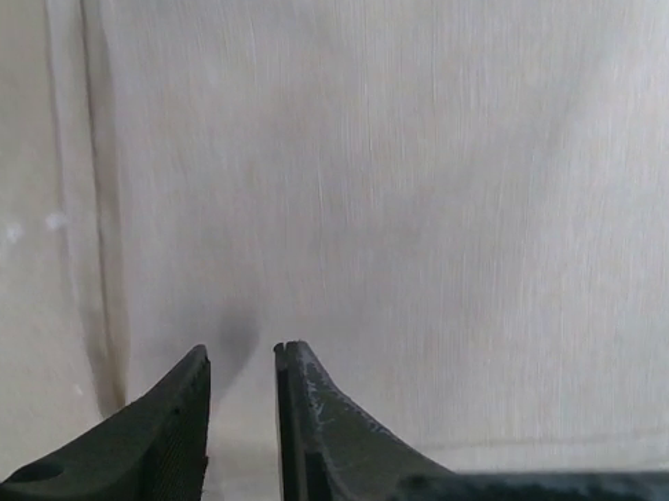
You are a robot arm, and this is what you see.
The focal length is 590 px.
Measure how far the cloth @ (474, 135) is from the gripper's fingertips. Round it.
10 cm
